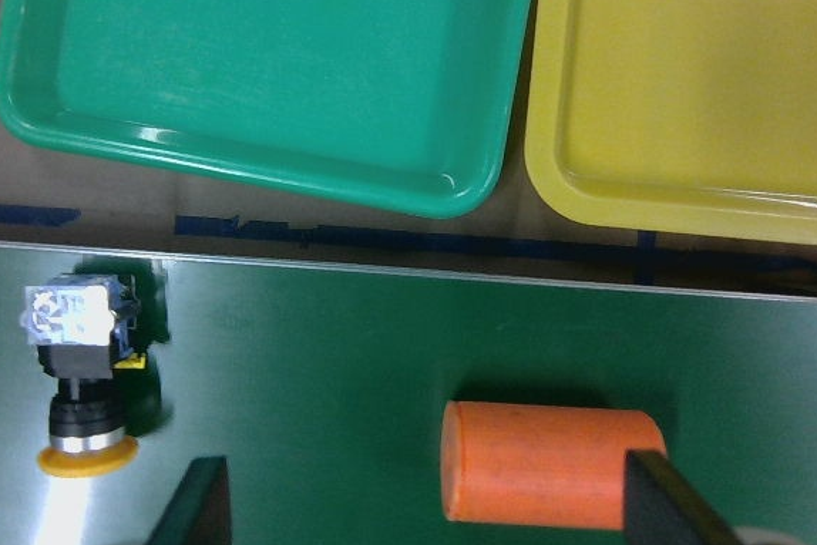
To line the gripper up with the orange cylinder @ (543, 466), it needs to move 5.3 cm to the right.
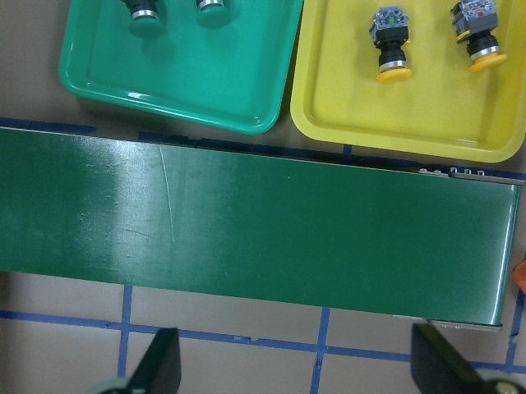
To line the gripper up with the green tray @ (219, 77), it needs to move 6.5 cm to the left.
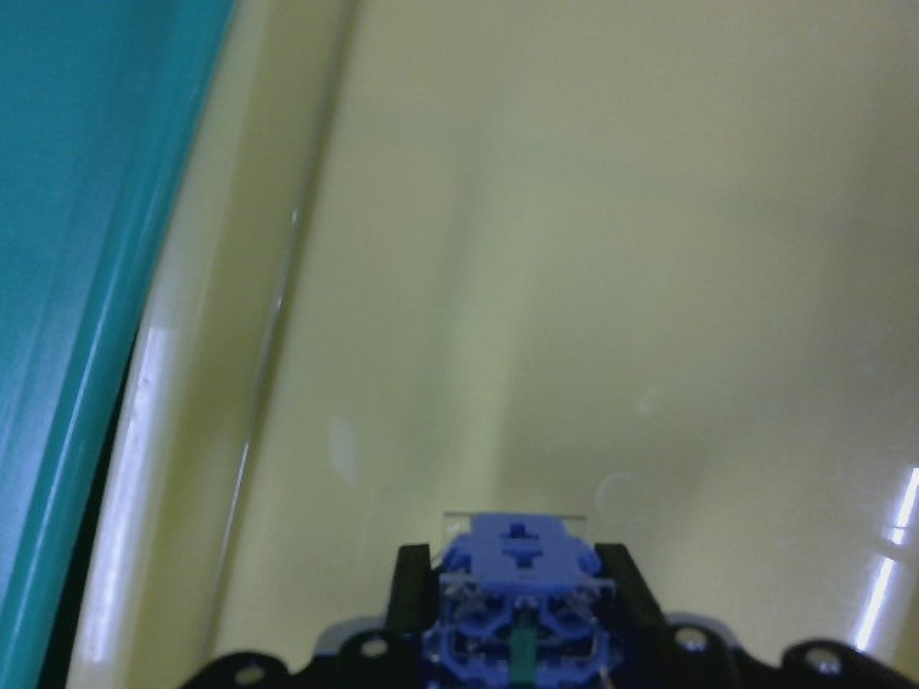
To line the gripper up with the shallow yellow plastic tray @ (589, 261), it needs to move 2.4 cm to the right.
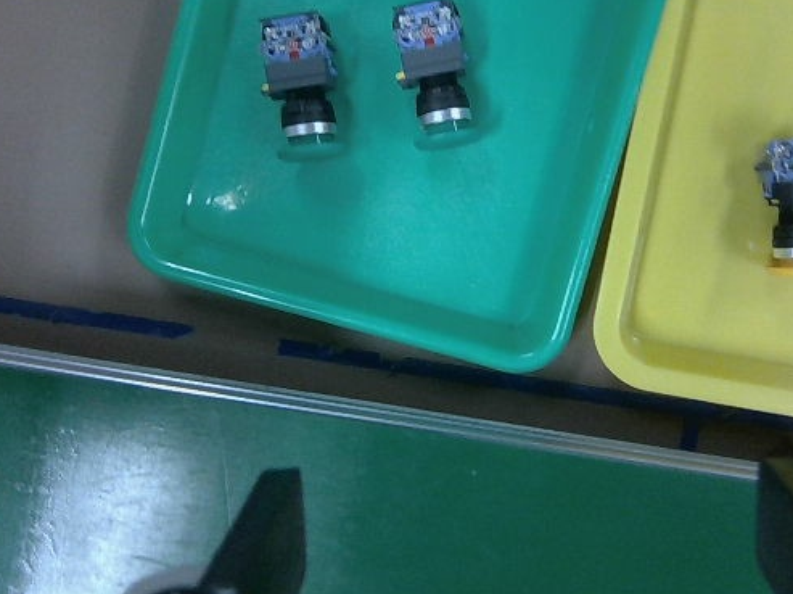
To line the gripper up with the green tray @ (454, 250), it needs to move 2.2 cm to the left.
